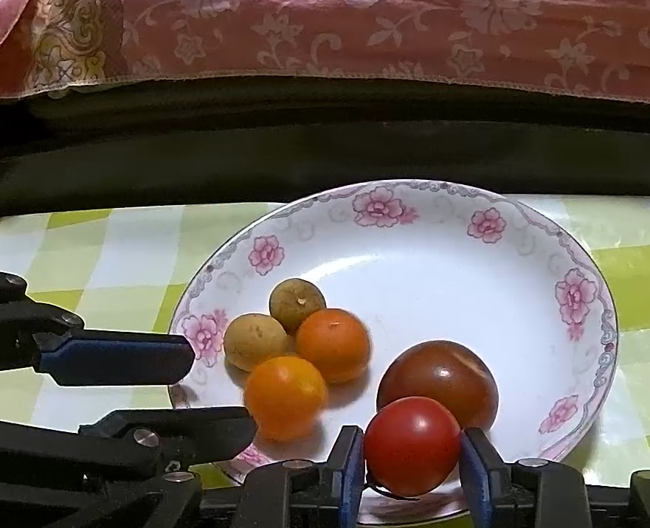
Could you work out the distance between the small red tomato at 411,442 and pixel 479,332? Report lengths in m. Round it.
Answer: It comes to 0.11 m.
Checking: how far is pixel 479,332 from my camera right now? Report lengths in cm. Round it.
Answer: 23 cm, roughly.
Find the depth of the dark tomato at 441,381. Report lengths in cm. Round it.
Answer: That's 17 cm.
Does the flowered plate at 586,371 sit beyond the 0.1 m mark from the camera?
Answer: Yes.
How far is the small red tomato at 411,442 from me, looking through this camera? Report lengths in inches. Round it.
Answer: Approximately 5 in.
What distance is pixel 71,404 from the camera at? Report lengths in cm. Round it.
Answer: Roughly 24 cm.
